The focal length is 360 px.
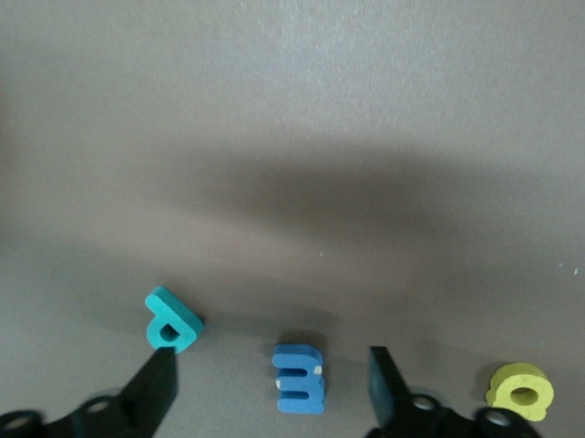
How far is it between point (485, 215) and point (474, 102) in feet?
0.147

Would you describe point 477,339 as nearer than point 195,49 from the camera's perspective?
No

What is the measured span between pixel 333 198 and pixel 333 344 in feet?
0.237

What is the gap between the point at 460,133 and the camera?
0.135 meters

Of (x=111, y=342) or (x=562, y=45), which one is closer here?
(x=562, y=45)

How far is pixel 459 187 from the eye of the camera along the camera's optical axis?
0.141m

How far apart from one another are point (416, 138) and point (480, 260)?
0.194ft

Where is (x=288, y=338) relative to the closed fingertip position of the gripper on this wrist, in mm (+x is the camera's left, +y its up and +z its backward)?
(-7, 6, -8)

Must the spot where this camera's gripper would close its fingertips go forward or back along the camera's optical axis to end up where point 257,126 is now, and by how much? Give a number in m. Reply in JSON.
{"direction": "back", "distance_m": 0.020}

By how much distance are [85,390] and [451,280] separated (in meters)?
0.205

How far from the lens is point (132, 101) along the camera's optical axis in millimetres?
148

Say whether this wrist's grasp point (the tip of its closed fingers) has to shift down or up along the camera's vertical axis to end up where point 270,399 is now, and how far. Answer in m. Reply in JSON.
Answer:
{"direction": "down", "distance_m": 0.031}

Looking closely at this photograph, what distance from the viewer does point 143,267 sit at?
0.171 meters

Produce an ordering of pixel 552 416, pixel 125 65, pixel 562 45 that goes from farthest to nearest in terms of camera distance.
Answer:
pixel 552 416
pixel 125 65
pixel 562 45

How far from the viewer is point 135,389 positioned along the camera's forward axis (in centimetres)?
11.7

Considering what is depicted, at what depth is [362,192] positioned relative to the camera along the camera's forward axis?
0.147m

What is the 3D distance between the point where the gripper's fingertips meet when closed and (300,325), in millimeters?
19

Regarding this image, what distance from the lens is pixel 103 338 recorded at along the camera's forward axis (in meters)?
0.187

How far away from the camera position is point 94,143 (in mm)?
155

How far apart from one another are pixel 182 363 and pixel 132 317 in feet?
0.117

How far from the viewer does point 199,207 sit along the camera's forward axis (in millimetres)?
158

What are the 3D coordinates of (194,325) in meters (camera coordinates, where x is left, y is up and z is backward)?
(0.049, -0.050, -0.172)

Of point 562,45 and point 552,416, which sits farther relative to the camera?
point 552,416

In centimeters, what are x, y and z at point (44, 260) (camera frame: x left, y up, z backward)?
(12.7, -1.9, -17.7)

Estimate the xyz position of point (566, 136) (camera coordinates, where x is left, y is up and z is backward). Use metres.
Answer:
(-0.101, 0.032, -0.131)

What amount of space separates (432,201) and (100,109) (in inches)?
5.72

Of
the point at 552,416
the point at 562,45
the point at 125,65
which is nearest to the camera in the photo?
the point at 562,45
